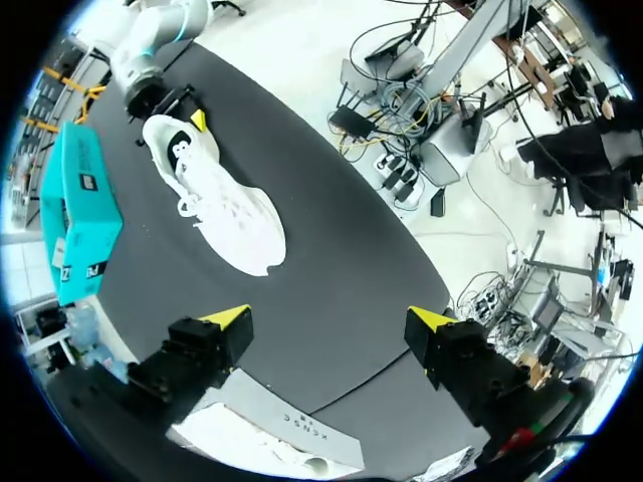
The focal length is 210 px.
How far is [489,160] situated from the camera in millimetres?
1103

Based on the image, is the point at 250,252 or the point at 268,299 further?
the point at 268,299

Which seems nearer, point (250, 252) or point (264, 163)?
point (250, 252)

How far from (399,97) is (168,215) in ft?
3.613

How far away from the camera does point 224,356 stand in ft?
0.235

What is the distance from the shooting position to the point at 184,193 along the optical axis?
0.215 m

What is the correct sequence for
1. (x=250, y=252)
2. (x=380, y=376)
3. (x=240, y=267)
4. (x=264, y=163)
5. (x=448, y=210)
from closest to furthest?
(x=250, y=252) → (x=240, y=267) → (x=264, y=163) → (x=380, y=376) → (x=448, y=210)

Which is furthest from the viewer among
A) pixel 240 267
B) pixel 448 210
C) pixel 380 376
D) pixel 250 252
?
pixel 448 210

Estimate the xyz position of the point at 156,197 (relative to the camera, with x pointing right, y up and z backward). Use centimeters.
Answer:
(-32.5, 7.5, -30.3)

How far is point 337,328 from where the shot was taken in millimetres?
327

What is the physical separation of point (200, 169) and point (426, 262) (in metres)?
0.367

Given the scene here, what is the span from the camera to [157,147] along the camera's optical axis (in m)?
0.220

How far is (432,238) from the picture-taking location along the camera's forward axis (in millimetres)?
1106

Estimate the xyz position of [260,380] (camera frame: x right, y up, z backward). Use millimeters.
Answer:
(-127, -278, -326)

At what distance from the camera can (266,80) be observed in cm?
101.4

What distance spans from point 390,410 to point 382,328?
24.0 centimetres

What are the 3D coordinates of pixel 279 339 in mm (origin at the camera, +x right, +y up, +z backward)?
(-79, -176, -324)

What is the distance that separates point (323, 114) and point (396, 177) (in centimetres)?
50.2

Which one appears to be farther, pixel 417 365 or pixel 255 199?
pixel 417 365

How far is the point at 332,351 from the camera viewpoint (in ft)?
1.077

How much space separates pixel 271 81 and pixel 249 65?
0.939 ft

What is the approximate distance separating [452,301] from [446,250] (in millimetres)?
341

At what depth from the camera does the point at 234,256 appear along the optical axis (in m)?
0.265
